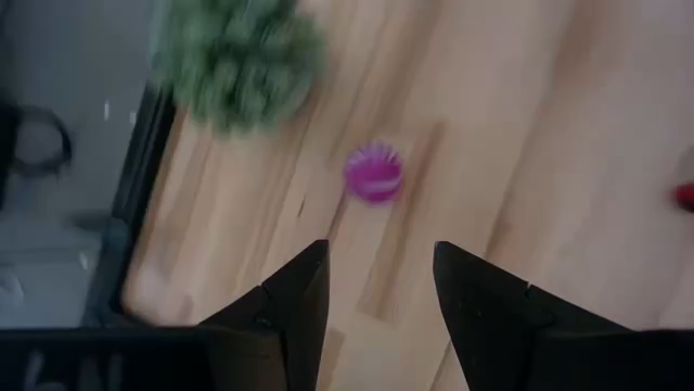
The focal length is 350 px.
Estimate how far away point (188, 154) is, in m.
0.413
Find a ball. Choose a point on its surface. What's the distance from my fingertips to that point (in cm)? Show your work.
Where the fingertips would meet: pixel (381, 260), depth ~ 11.0 cm
Ball: pixel (374, 173), depth ~ 30.3 cm
Ahead = object depth - fingertip depth = 30.3 - 11.0 = 19.3 cm
Right of the fingertips ~ 1.2 cm
Down from the fingertips ~ -4.1 cm
Total distance = sqrt(ahead**2 + right**2 + down**2) = sqrt(19.3**2 + 1.2**2 + (-4.1)**2) = 19.8 cm
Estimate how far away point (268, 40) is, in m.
0.261
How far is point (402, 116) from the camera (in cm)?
33.9
